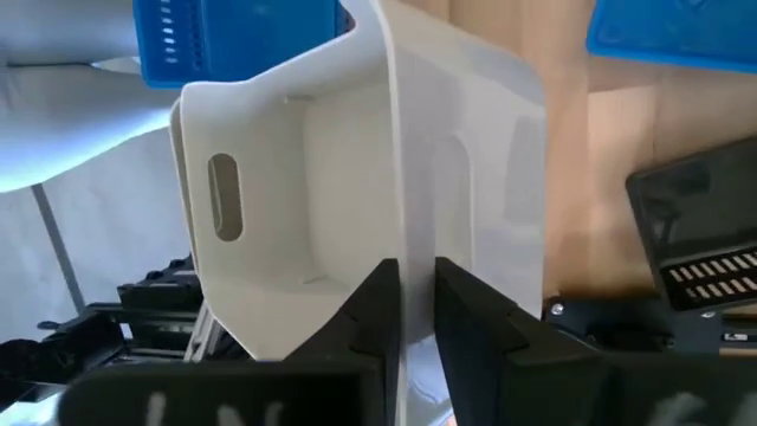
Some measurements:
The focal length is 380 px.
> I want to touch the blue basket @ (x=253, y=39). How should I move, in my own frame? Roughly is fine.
left: 13 cm, up: 8 cm, forward: 28 cm
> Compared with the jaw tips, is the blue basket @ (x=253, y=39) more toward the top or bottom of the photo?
top
